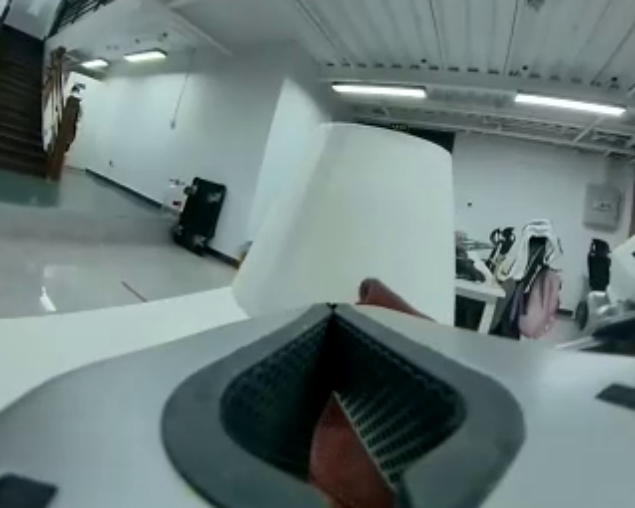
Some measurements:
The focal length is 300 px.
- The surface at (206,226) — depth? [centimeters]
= 358.2
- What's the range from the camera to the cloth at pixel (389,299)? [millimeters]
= 202
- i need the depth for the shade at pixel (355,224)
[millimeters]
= 218
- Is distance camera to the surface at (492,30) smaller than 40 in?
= no
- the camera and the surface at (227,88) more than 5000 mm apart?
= no
